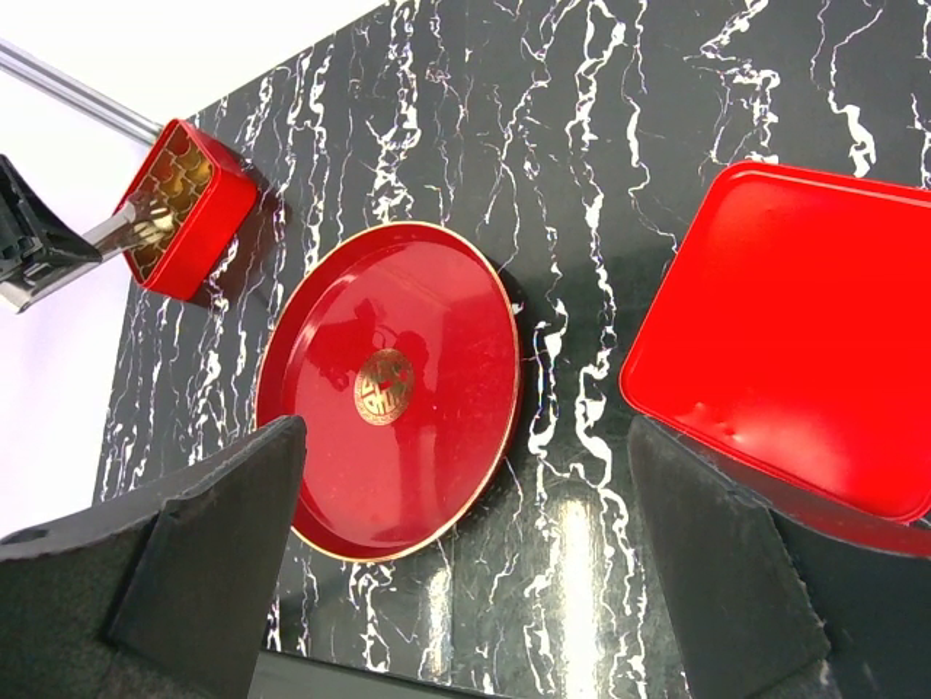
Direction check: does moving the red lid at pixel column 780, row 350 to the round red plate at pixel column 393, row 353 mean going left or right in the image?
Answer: left
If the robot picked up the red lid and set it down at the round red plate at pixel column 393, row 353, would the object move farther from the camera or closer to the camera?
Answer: farther
